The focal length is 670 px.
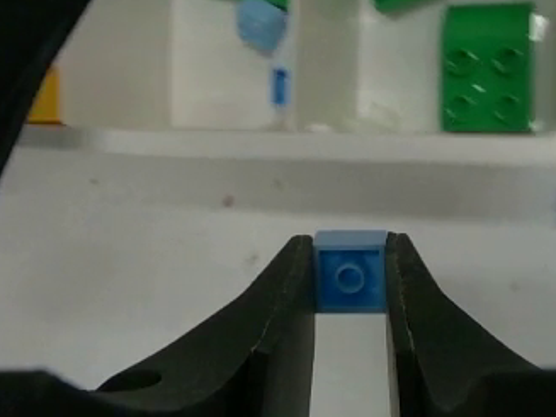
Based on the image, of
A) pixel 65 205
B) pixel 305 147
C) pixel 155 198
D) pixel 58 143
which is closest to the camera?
pixel 305 147

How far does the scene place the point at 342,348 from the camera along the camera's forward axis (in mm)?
274

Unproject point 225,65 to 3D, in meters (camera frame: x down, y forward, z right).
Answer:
(-0.060, 0.285, -0.021)

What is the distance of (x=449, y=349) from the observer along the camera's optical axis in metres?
0.083

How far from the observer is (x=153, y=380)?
77mm

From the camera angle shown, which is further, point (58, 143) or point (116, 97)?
point (116, 97)

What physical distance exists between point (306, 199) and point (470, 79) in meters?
0.087

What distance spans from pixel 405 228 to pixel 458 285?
2.9 centimetres

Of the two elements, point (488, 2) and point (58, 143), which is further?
point (488, 2)

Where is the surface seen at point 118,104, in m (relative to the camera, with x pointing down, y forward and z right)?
(-0.040, 0.265, -0.060)

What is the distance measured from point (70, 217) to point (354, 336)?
0.481ft

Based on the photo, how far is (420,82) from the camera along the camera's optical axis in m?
0.249

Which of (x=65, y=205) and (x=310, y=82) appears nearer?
(x=310, y=82)

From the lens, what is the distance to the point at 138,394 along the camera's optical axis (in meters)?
0.071

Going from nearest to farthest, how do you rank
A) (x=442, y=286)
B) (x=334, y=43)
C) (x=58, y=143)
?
(x=58, y=143) → (x=334, y=43) → (x=442, y=286)

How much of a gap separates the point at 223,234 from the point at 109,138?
0.102 m

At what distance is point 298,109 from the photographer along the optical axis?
20.6 centimetres

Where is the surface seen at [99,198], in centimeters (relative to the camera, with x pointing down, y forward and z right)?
(-0.5, 32.2, -8.0)

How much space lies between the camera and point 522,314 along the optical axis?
0.242 m

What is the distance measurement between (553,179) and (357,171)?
0.076m

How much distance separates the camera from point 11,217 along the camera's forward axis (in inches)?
13.57

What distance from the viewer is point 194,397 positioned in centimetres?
6.8

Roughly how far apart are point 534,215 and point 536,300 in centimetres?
3.1
